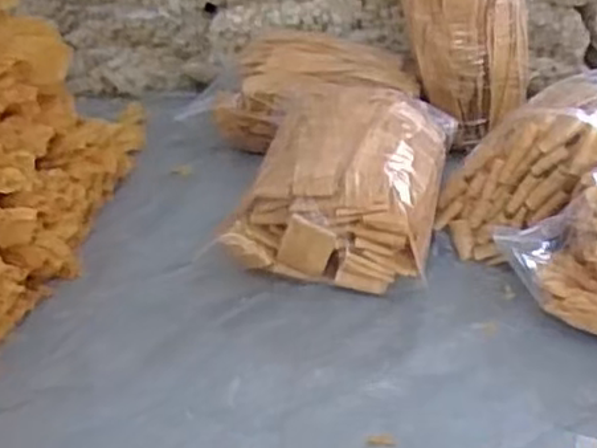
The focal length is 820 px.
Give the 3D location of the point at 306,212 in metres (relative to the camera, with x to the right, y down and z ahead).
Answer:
(0.013, -0.017, 1.277)

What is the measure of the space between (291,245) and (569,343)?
1.478 feet

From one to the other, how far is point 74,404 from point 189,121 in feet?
2.31

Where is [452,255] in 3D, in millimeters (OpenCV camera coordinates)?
(273, 55, 1436)

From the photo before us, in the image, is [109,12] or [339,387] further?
[109,12]

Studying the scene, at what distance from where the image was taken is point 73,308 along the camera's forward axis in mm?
1304

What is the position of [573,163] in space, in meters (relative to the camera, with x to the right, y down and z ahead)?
(0.422, -0.093, 1.230)

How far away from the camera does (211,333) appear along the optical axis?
126.6 centimetres

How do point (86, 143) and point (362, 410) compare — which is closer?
point (362, 410)

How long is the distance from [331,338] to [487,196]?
1.182 ft

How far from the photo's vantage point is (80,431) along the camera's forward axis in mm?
1103

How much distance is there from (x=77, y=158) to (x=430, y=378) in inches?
27.93

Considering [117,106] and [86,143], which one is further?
[117,106]

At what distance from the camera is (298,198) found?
50.58 inches

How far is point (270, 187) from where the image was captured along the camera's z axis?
1.31 meters

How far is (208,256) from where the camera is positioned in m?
1.34

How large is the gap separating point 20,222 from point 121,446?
1.276 feet

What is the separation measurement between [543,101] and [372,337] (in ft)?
1.91

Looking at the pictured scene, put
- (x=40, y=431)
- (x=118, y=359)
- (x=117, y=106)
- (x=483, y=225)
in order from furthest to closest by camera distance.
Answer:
(x=117, y=106), (x=483, y=225), (x=118, y=359), (x=40, y=431)

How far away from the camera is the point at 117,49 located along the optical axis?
1.95m

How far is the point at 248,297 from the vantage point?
4.317 ft

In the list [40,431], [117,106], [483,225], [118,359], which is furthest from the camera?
[117,106]

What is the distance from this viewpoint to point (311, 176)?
129.6 centimetres
